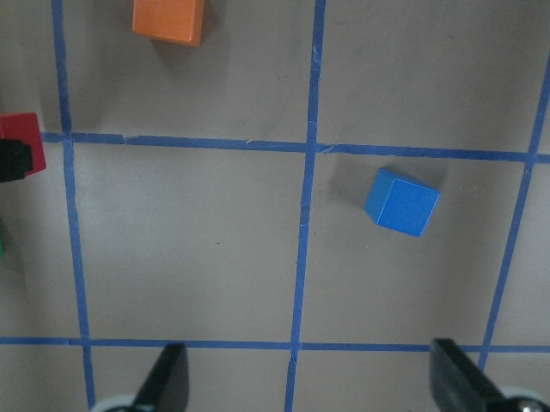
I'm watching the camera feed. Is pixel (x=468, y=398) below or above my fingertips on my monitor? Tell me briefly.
Pixel (x=468, y=398) appears below the fingertips in the photo.

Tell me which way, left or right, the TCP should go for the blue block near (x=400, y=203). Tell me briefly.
The blue block near (x=400, y=203) lies to the gripper's right.

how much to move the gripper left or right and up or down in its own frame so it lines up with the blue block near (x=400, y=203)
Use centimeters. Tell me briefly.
You'd move 10.4 centimeters right and 3.5 centimeters up.

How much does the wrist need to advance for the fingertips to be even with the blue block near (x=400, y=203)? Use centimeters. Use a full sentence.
The blue block near (x=400, y=203) lies ahead of the gripper tips, along the gripper axis, by 22.5 centimeters.

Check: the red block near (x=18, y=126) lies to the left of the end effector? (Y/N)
Y

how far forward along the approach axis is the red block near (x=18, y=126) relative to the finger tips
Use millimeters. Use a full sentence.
The forward offset of the red block near (x=18, y=126) from the gripper's fingertips along the approach axis is 171 millimeters.

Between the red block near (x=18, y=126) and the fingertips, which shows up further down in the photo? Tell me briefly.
The fingertips are further down in the photo.

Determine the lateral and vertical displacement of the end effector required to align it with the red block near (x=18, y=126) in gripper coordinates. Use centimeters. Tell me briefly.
Shift 22.0 centimeters left and 10.3 centimeters up.

